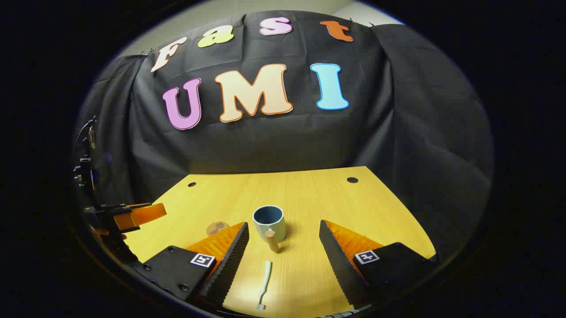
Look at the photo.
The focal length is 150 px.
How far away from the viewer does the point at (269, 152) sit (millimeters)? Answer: 729
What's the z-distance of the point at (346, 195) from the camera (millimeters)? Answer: 455
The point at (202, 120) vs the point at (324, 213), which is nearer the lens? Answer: point at (324, 213)
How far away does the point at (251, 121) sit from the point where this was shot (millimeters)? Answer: 667
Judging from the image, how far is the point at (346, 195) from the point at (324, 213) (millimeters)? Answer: 124
